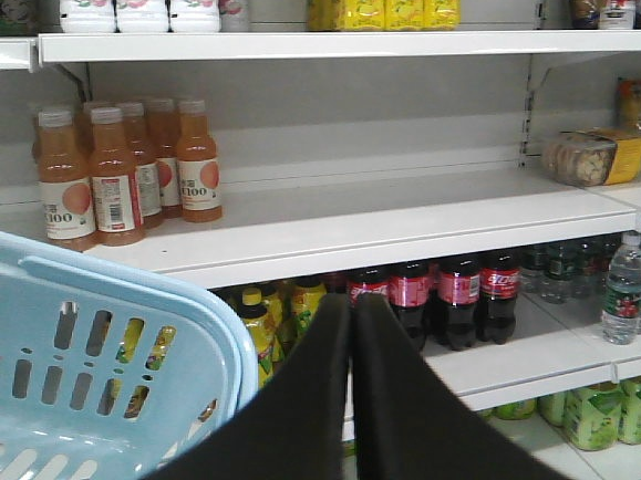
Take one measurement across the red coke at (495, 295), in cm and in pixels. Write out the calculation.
Real size ≈ 6.9 cm
Edge pixels: (481, 294), (516, 297)
Size in pixels = √((516 - 481)² + (297 - 294)²) = 35 px
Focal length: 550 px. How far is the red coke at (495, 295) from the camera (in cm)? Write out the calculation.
Distance from the camera = focal length × real size / size in pixels = 550 × 6.9 / 35 = 108.4 cm
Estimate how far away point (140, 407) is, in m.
0.321
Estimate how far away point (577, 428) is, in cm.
114.4
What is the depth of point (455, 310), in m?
1.029
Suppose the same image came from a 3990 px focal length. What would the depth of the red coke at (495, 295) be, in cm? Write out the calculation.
Distance from the camera = focal length × real size / size in pixels = 3990 × 6.9 / 35 = 786.6 cm
